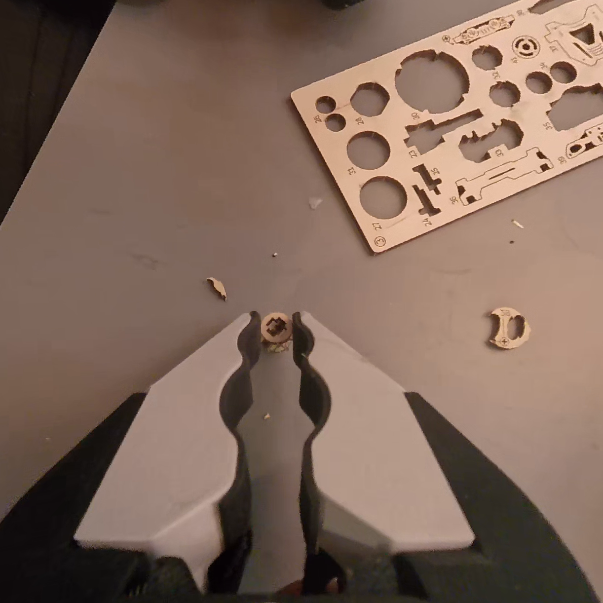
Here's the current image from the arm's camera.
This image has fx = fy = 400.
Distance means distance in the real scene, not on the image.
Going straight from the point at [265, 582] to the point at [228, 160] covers 18.3 centimetres.
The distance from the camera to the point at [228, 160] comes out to 19.6 centimetres.
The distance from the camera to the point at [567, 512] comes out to 15.5 centimetres.
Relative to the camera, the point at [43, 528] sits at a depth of 5.7 centimetres.
